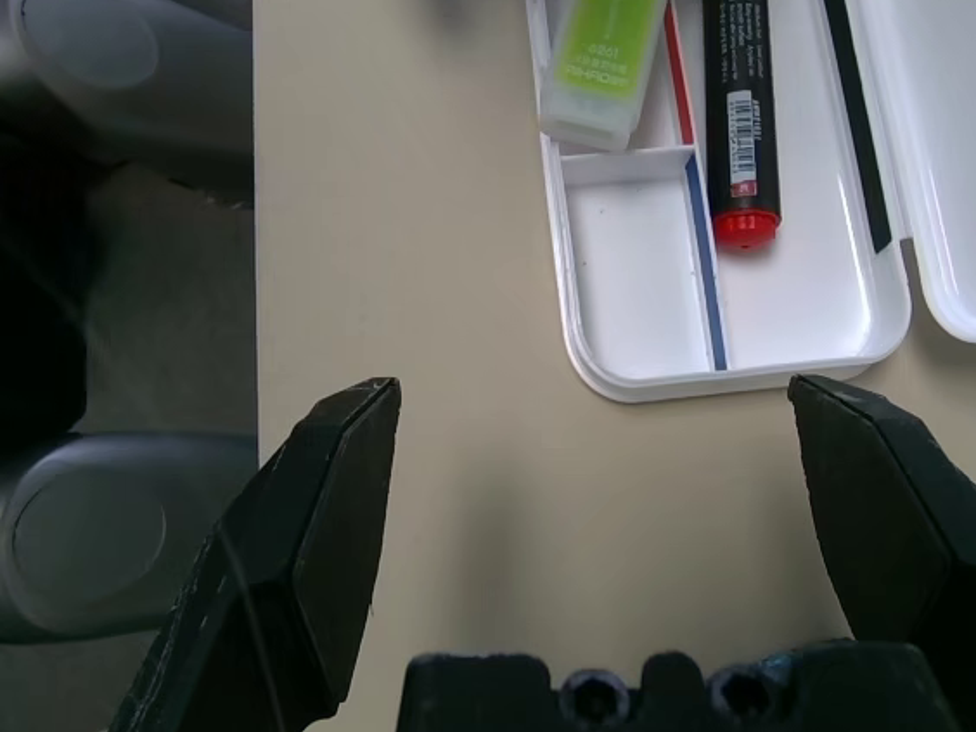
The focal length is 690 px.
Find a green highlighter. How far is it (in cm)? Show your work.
Location: (597, 73)
Opposite edges: (559, 29), (653, 52)
Size in the image = sqrt((653 - 559)^2 + (52 - 29)^2) = 97 px
Actual size: about 2.5 cm
Distance from the camera = focal length * actual size / size in the image = 690 * 2.5 / 97 = 17.8 cm
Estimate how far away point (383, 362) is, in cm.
18.1
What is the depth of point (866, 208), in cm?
18.5
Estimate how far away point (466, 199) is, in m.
0.19
